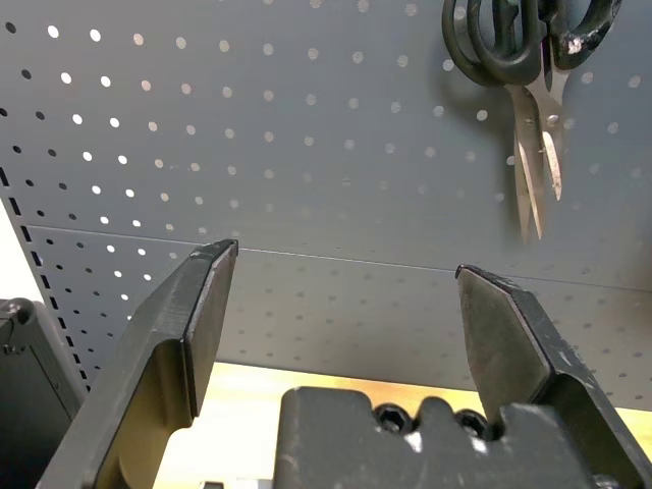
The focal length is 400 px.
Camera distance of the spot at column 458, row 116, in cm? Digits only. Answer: 21.3
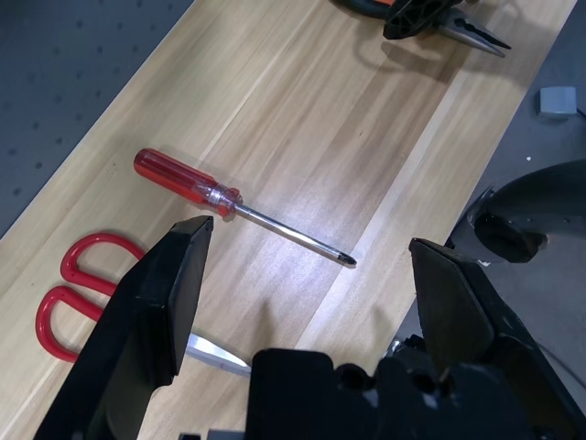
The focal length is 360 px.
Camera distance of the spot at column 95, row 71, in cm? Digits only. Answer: 26.7
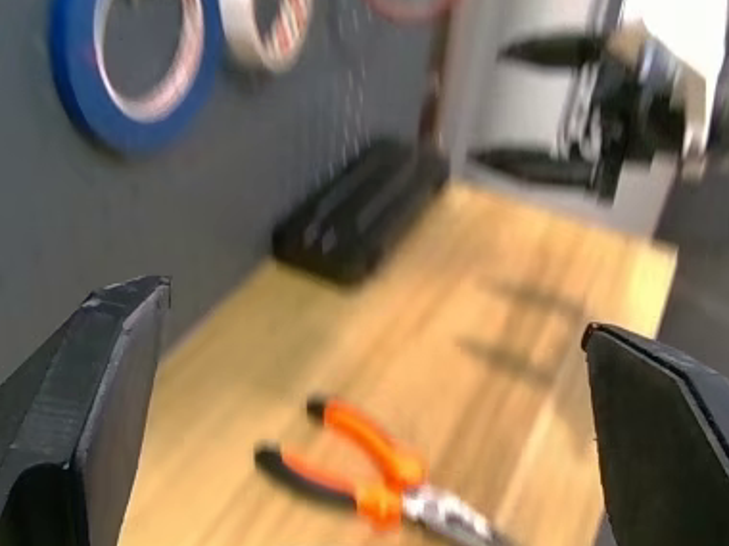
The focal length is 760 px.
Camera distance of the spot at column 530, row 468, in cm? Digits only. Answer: 43.3
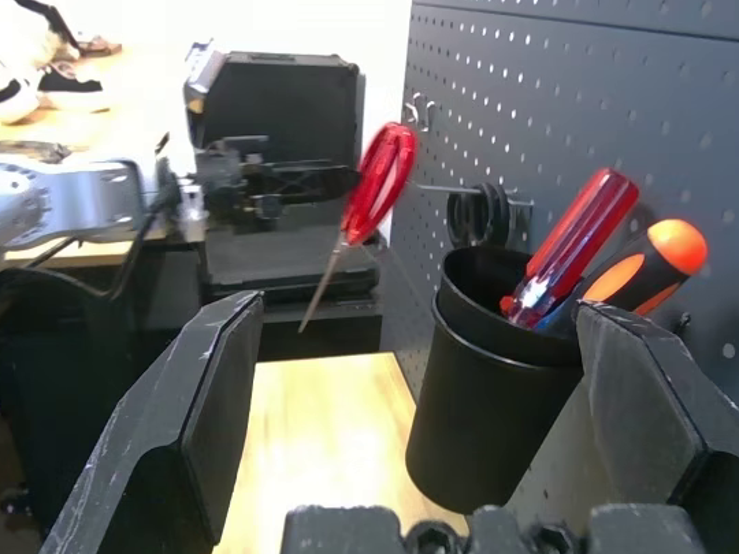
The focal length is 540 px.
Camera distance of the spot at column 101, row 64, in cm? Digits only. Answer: 175.5
